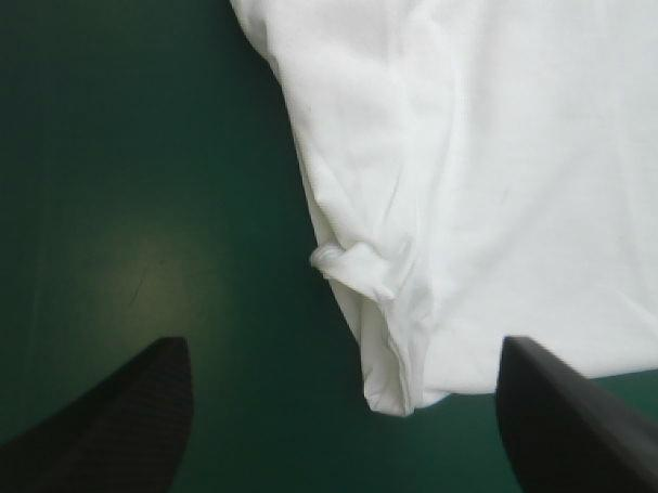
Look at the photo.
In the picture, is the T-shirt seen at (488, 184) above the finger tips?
Yes
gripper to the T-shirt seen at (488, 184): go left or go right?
Right
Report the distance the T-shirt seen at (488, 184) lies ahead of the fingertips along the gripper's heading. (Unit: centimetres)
Roughly 15.6 cm
